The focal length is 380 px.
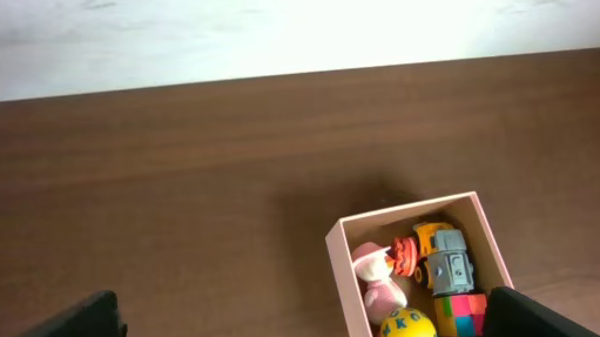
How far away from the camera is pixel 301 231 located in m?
0.551

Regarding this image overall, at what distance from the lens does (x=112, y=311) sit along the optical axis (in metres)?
0.092

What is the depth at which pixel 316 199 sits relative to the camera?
57.3cm

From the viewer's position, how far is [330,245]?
0.527 m

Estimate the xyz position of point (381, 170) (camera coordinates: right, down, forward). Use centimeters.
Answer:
(12.8, 0.4, 60.1)

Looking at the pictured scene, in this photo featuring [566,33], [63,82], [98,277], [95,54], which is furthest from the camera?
[566,33]

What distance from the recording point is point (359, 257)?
1.627ft

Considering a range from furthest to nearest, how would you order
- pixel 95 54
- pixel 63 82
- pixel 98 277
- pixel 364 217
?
pixel 63 82 > pixel 95 54 > pixel 98 277 > pixel 364 217

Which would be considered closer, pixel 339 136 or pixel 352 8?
pixel 352 8

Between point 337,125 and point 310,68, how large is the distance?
4.45 inches

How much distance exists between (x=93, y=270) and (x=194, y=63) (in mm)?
328

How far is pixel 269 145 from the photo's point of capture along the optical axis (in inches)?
23.65

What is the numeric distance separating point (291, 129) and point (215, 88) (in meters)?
0.145

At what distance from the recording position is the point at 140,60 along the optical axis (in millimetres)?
563

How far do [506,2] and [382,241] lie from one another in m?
0.419

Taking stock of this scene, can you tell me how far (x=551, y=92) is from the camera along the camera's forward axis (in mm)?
698

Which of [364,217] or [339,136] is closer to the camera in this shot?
[364,217]

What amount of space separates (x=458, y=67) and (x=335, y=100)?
0.250 m

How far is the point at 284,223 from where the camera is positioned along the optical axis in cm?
55.4

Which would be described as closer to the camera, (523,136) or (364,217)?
(364,217)

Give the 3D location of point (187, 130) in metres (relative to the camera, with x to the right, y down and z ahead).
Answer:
(-0.175, -0.058, 0.598)

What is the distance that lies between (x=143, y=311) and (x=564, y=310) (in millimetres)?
590

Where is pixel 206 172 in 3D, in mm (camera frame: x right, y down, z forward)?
(-140, 5, 574)
